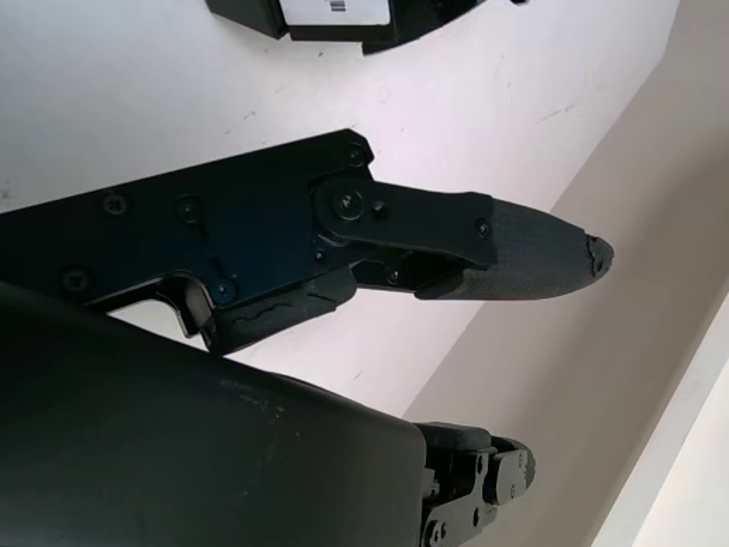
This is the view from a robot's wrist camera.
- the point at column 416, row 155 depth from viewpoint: 39.7 cm
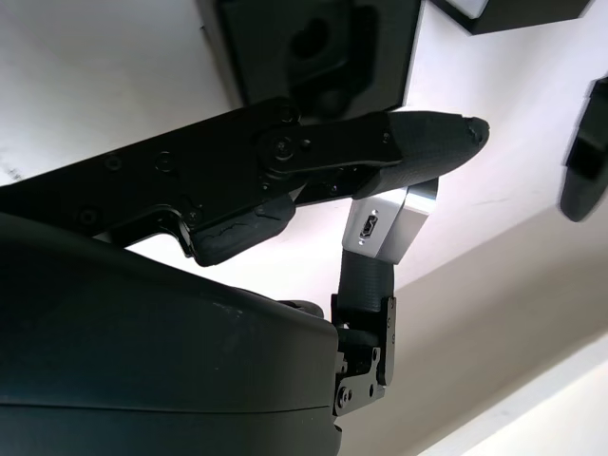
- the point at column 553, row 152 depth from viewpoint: 51.3 cm
